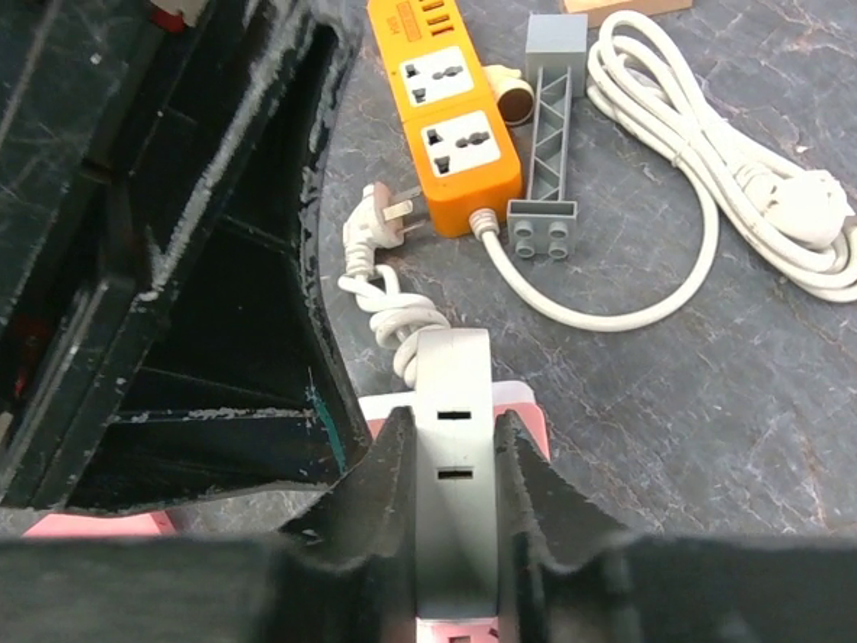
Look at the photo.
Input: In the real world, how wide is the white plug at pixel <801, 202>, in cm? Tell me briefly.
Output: Close to 3.7 centimetres.
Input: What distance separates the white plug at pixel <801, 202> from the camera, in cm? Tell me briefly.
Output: Roughly 26.7 centimetres from the viewpoint.
